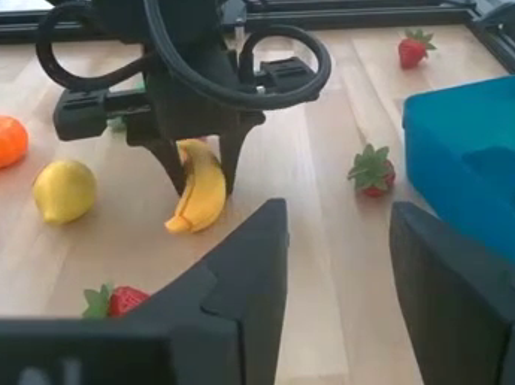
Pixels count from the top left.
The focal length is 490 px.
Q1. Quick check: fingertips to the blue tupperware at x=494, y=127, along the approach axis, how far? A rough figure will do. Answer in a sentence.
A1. The gripper's remaining advance to be level with the blue tupperware at x=494, y=127 is 32 centimetres.

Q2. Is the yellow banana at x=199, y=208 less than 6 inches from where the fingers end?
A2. No.

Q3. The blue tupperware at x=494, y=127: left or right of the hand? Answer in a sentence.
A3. To line up with the blue tupperware at x=494, y=127, the gripper must shift right.

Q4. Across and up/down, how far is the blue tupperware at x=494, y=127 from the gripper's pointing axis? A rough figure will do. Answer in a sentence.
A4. The gripper should go 17 centimetres to the right and 7 centimetres down.

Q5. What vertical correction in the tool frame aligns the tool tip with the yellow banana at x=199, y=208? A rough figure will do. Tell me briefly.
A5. The gripper should go 10 centimetres down.

